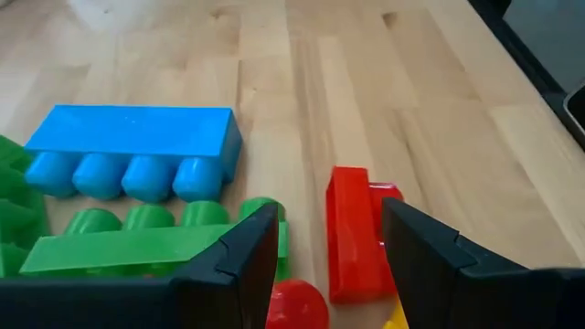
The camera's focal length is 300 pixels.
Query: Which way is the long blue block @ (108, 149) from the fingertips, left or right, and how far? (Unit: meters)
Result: 0.122m to the left.
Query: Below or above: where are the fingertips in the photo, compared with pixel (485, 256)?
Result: Above.
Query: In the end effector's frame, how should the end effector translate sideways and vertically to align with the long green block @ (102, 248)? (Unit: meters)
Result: 0.101m to the left and 0.028m down.
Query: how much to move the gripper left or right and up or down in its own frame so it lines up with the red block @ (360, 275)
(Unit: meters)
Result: 0.018m to the right and 0.030m down.
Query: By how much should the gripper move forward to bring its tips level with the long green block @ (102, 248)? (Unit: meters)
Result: 0.020m.
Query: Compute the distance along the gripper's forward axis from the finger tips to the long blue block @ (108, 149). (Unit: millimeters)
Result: 72mm.
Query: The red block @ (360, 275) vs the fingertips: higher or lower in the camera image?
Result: Lower.
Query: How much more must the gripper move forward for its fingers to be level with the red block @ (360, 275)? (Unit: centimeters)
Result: 0.5cm.
